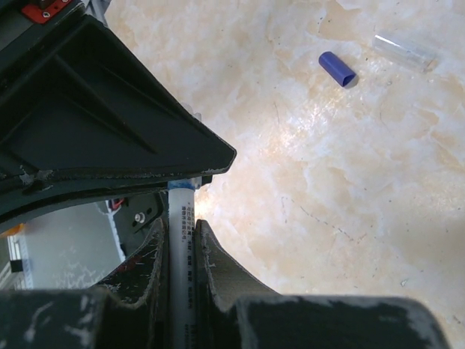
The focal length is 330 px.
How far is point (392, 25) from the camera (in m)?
0.23
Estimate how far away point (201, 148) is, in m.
0.13
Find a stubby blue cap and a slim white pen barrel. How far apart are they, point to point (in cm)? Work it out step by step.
Stubby blue cap: at (336, 69), depth ~ 24.9 cm
Slim white pen barrel: at (180, 255), depth ~ 10.4 cm
Gap in the image plane ~ 15.9 cm
Depth gap = 24.9 - 10.4 = 14.5 cm
Distance = sqrt(gap in the image plane**2 + depth gap**2) = sqrt(15.9**2 + 14.5**2) = 21.5 cm
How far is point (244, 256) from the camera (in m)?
0.32
